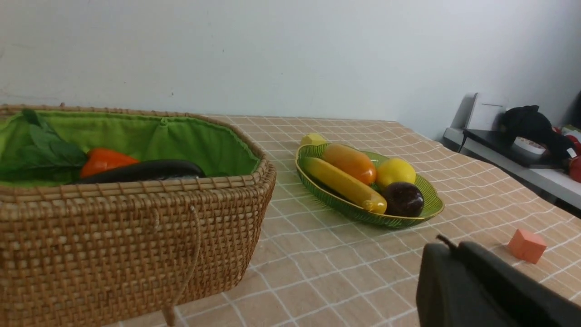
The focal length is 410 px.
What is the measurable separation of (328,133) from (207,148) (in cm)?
55.0

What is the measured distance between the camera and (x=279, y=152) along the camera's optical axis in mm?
793

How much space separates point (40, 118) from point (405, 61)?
95.3cm

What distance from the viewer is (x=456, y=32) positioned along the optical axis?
117.9cm

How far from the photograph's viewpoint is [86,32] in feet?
2.152

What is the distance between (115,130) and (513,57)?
139.8 centimetres

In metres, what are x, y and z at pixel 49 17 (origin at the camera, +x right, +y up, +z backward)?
(-0.366, 0.226, -0.617)

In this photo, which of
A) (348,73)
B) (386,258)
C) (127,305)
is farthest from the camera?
(348,73)

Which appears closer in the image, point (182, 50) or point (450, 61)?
point (182, 50)

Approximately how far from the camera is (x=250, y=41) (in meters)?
0.829

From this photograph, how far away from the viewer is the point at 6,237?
10.17 inches

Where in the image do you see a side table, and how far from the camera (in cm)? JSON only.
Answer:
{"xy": [522, 159], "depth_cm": 122.6}

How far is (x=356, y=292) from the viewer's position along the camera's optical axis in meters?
0.476

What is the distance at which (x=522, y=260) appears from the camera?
0.639 meters

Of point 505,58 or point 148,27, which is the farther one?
point 505,58

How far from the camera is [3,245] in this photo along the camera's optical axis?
0.259 metres

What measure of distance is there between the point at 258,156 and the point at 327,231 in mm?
212

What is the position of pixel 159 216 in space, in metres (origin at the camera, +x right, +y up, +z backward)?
(-0.105, -0.038, -0.320)
